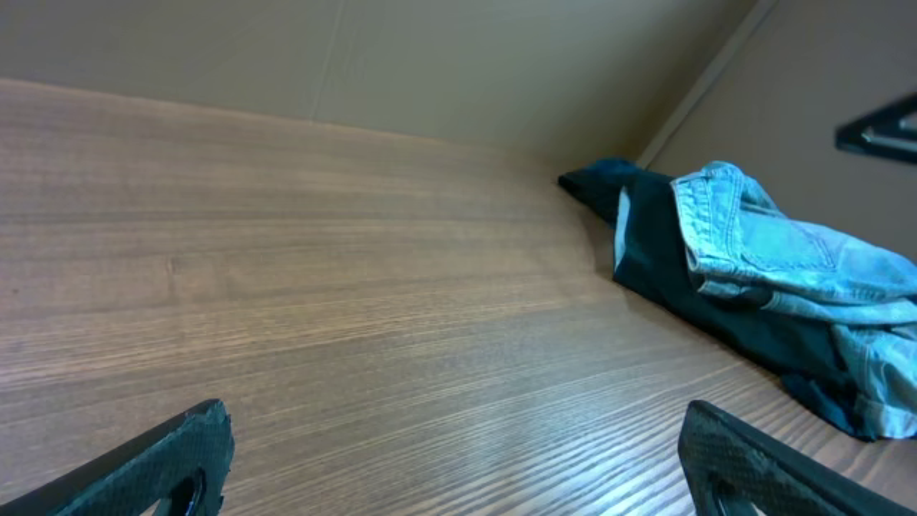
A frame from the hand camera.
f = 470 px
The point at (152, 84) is 1.7 centimetres above the table.
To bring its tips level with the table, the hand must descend 17.7 centimetres.
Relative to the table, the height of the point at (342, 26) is 12.5 centimetres.
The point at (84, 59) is 3.1 centimetres above the table.
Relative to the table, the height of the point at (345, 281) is 0.0 centimetres.
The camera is 25.3 centimetres above the table.
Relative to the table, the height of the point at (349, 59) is 9.0 centimetres.
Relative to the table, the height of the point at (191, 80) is 2.8 centimetres.
